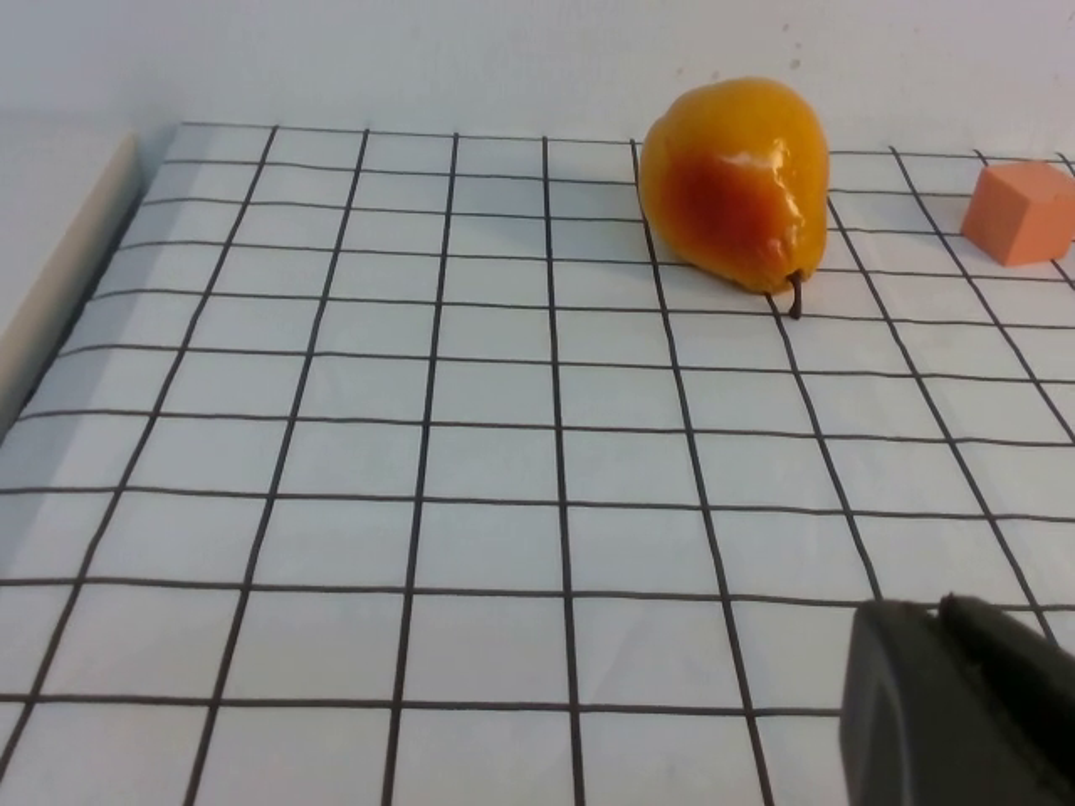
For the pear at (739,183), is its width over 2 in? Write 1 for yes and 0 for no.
1

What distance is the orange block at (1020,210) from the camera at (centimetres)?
The camera is 48.2 cm from the orange block at (1020,210).

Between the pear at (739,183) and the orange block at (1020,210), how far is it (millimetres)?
Roughly 152 mm in a straight line.

